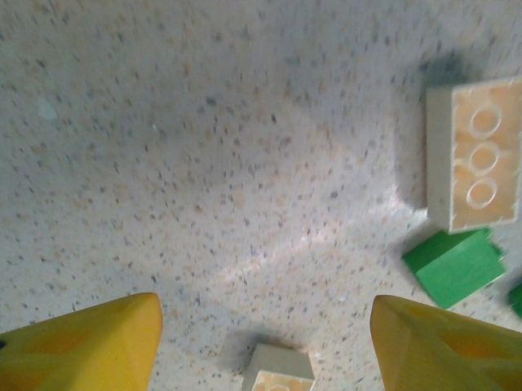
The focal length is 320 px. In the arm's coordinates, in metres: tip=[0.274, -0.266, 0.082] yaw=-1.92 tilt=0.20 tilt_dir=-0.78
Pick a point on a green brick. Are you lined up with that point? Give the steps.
Green brick: at (452, 265)
Going straight down, the gripper lands at: (254, 222)
Offset right in the image: about 0.099 m
Offset up in the image: about -0.020 m
Image right, in the arm's axes = (cos(yaw), sin(yaw)) = (cos(-1.92), sin(-1.92)) = (-0.342, -0.940)
Image up, in the arm's axes = (-sin(yaw), cos(yaw)) = (0.940, -0.342)
Move = offset right * image right + offset up * image up = 0.099 * (-0.342, -0.940) + (-0.020) * (0.940, -0.342) = (-0.053, -0.086) m
Goal = tip + move = (0.274, -0.266) + (-0.053, -0.086) = (0.221, -0.352) m
Length of the move = sqrt((-0.053)^2 + (-0.086)^2) = 0.101 m
Lined up (within 0.02 m)? 0.101 >= 0.02, so no
